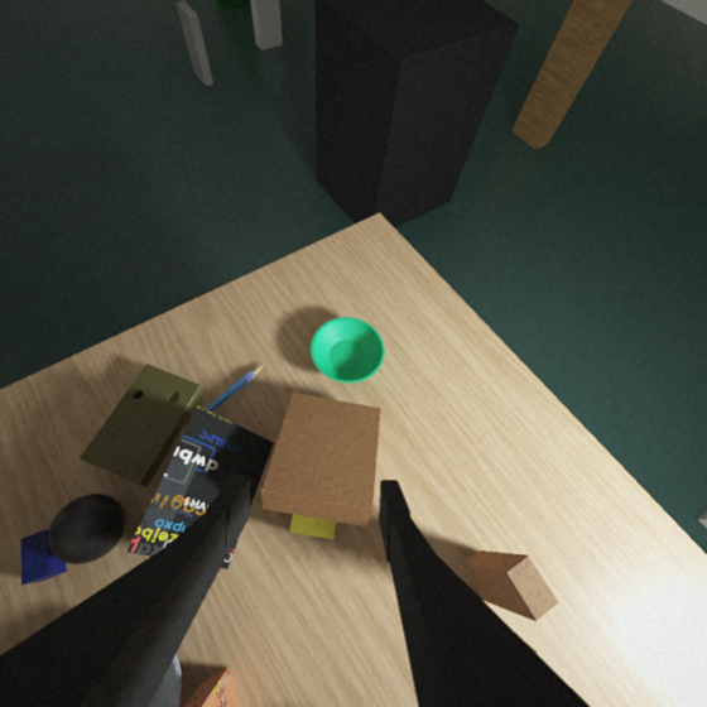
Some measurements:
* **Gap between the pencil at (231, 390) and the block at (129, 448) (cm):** 1.1
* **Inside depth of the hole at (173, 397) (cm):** 0.6
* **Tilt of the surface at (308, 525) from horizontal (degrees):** 0
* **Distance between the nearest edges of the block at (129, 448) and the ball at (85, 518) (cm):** 2.2
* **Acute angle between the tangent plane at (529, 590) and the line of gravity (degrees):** 90
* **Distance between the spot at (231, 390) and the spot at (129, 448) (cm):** 13.2
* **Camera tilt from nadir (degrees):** 27
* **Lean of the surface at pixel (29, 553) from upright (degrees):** 90
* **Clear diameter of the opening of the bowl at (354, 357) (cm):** 9.6
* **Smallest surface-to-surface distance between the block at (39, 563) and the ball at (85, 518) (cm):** 0.8
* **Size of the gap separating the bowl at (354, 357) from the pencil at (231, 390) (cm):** 6.9
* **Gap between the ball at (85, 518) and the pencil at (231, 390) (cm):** 12.2
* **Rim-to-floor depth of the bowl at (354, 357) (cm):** 2.2
